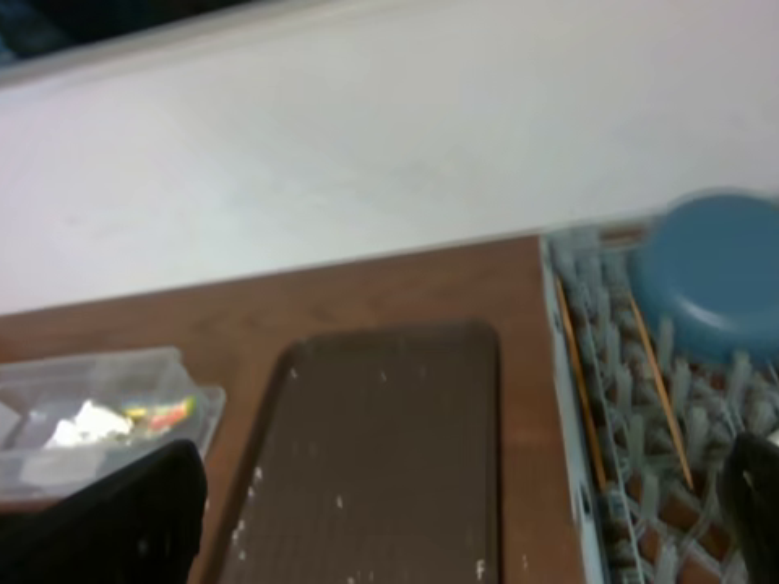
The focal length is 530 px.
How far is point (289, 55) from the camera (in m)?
0.634
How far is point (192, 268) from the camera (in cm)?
87.6
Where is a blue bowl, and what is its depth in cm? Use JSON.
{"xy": [731, 270], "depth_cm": 52.4}
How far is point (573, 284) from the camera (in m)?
0.672
